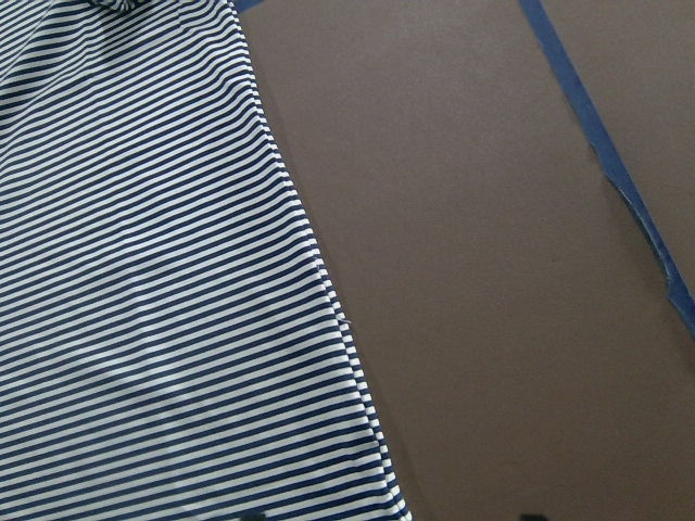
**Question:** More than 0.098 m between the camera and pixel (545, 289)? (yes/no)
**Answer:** Yes.

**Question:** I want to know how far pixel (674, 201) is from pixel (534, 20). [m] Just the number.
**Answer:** 0.120

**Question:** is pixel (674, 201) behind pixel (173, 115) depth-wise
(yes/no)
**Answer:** No.

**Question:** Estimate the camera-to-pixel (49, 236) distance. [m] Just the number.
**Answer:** 0.325

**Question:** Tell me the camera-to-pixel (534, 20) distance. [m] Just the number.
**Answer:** 0.271

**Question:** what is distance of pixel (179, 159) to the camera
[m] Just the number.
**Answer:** 0.310

